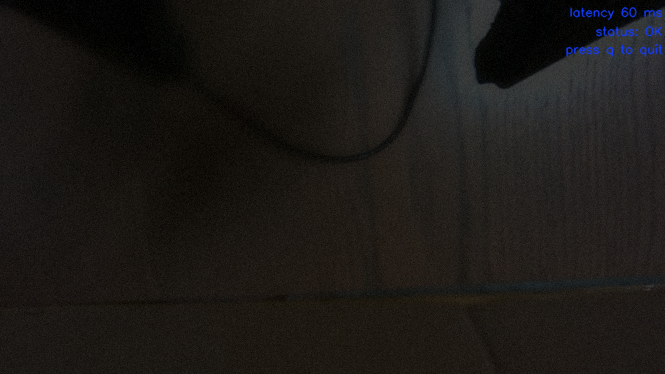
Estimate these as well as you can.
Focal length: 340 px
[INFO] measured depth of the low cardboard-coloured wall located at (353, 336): 0.23 meters
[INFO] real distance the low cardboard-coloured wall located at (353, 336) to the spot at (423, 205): 0.11 meters
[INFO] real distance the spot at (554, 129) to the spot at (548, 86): 0.03 meters
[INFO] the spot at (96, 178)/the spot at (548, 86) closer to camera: the spot at (548, 86)
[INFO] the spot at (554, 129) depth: 0.24 meters
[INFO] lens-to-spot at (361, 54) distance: 0.24 meters
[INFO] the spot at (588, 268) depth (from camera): 0.25 meters
